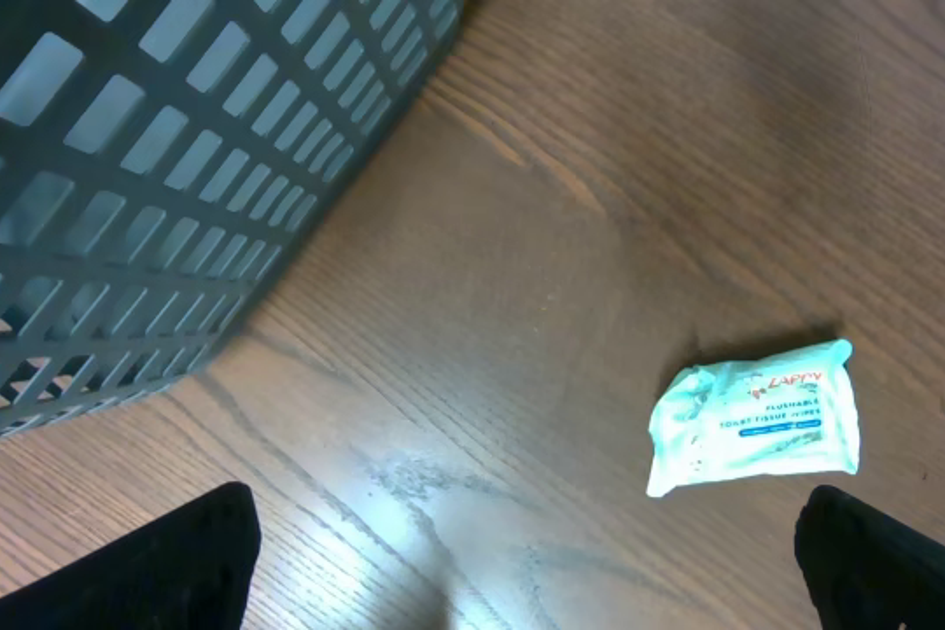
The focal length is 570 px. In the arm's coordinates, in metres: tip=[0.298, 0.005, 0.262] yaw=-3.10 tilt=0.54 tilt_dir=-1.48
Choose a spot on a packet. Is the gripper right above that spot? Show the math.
Packet: at (751, 417)
Where the gripper would land: (533, 405)
Error right in the picture ~ 0.125 m
Error up in the picture ~ -0.003 m
Picture right, in the arm's axes = (cos(yaw), sin(yaw)) = (cos(-3.10), sin(-3.10)) = (-0.999, -0.042)
Picture up, in the arm's axes = (-sin(yaw), cos(yaw)) = (0.042, -0.999)
Move = error right * picture right + error up * picture up = 0.125 * (-0.999, -0.042) + (-0.003) * (0.042, -0.999) = (-0.125, -0.002) m
Goal = tip + move = (0.298, 0.005) + (-0.125, -0.002) = (0.173, 0.003) m
Length of the move = sqrt((-0.125)**2 + (-0.002)**2) = 0.125 m
Lined up (within 0.02 m)? 0.125 >= 0.02, so no
